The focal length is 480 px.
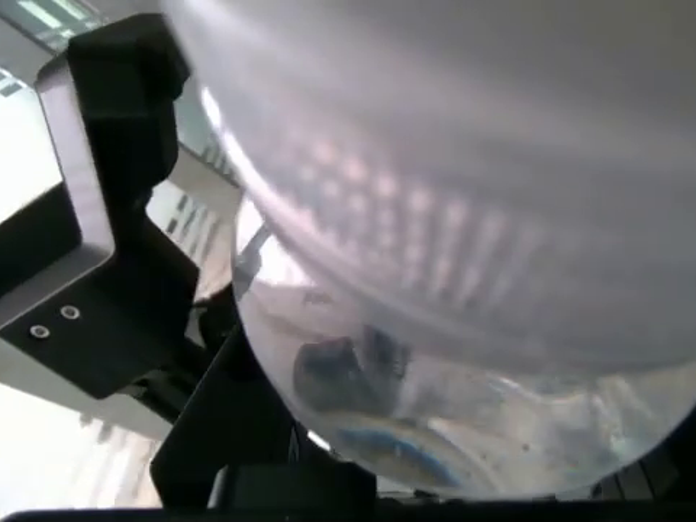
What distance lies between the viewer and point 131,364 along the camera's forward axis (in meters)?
0.154

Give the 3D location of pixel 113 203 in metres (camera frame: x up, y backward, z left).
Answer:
(0.015, -0.127, 0.060)

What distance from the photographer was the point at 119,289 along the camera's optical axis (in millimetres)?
140

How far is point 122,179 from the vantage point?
0.125m

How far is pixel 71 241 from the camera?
135mm

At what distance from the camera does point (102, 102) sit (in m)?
0.107

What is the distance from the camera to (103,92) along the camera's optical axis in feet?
0.347

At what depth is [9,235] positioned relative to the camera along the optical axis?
0.446 feet

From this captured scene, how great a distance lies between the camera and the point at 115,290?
0.139 metres

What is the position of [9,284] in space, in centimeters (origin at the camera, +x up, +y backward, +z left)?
(-0.7, -14.0, 9.4)

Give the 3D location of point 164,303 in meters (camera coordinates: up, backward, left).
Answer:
(-0.013, -0.150, 0.056)

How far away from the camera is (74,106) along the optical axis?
10.9 centimetres
